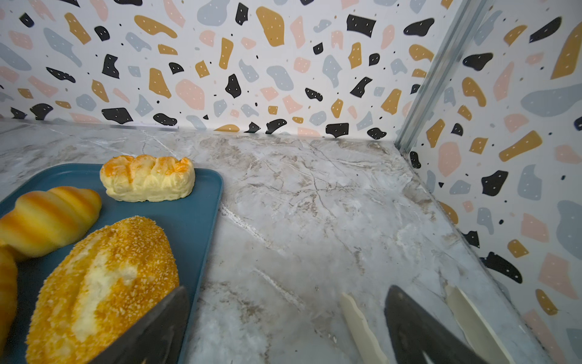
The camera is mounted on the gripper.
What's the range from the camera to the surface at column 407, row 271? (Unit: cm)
About 25.7 cm
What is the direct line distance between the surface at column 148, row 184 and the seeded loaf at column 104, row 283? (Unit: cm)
About 13.7 cm
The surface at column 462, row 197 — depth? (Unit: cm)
About 36.2 cm
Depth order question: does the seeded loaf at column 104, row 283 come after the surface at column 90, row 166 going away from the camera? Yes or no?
No
